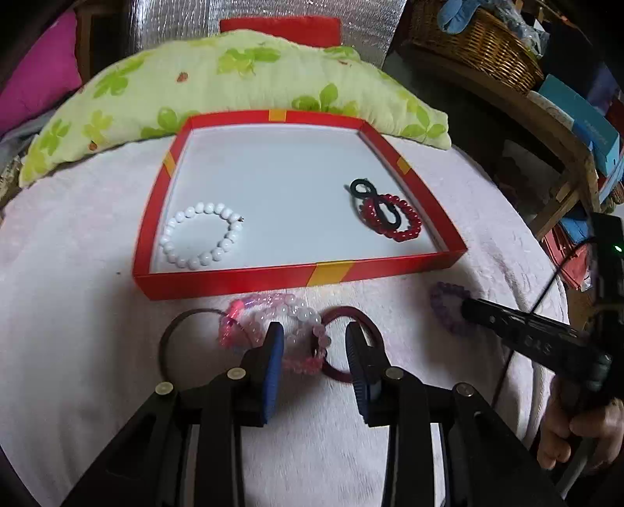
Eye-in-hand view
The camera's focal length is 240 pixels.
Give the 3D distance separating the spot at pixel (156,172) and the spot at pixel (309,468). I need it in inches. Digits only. 12.2
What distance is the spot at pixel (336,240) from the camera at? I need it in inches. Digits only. 7.7
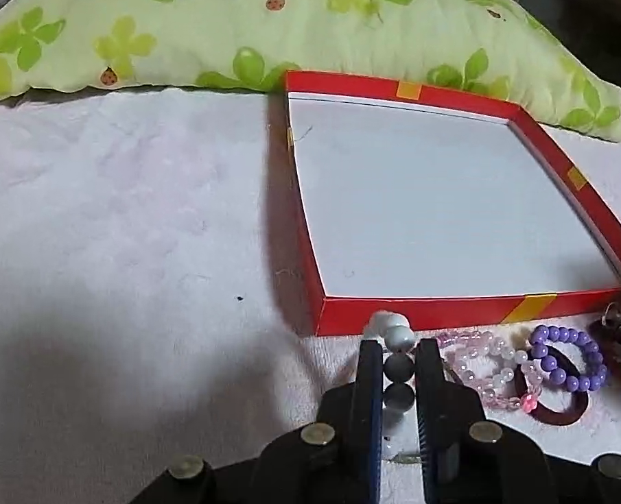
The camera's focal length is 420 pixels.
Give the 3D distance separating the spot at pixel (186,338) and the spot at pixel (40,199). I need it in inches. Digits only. 6.3
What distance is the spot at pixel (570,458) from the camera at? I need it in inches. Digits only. 6.9
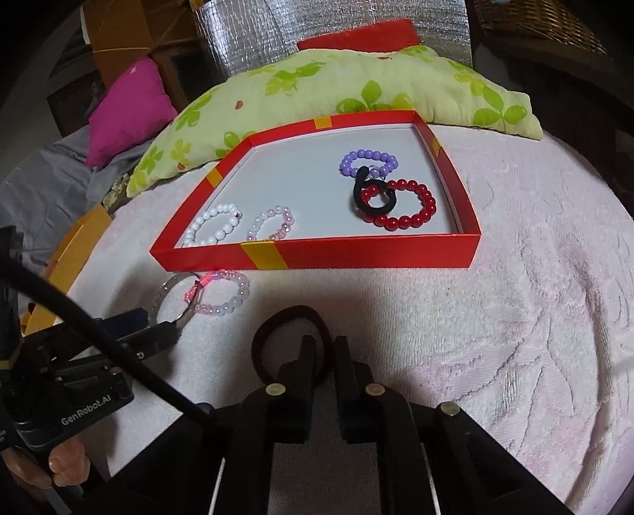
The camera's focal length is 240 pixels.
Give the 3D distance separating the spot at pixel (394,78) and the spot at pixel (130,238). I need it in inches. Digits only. 19.0
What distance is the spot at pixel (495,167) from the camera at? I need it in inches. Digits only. 8.3
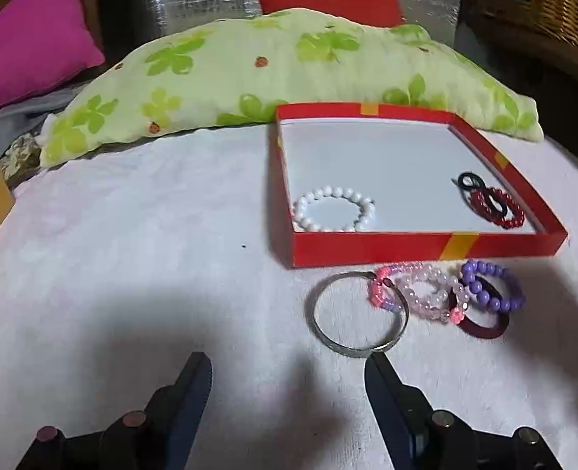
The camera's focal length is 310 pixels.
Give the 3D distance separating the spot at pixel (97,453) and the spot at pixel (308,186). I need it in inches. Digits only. 10.5
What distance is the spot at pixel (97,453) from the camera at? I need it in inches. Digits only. 2.3
